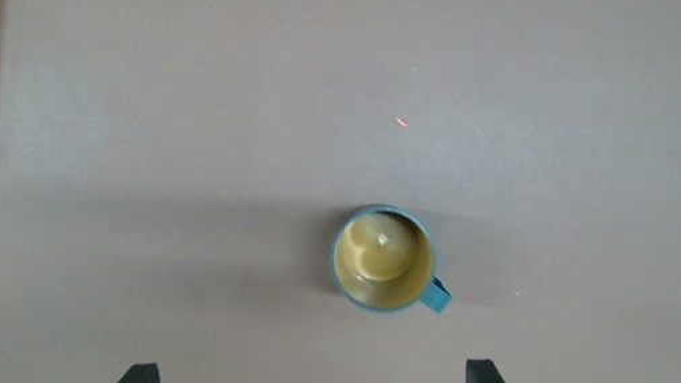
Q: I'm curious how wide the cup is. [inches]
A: about 3.7 in
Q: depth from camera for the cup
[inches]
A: about 19.4 in
